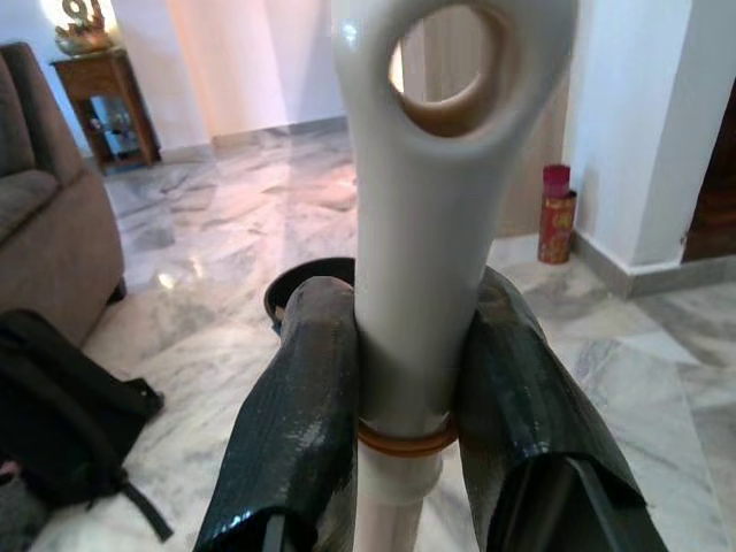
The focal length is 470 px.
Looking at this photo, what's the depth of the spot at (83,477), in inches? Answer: 36.7 in
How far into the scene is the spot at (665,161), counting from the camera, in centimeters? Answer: 108.3 cm
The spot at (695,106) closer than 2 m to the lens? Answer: yes
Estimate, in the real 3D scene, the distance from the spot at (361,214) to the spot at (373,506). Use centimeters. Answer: 7.4 cm
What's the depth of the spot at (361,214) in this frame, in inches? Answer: 2.7 in
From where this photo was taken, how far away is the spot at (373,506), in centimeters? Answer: 10.8 cm
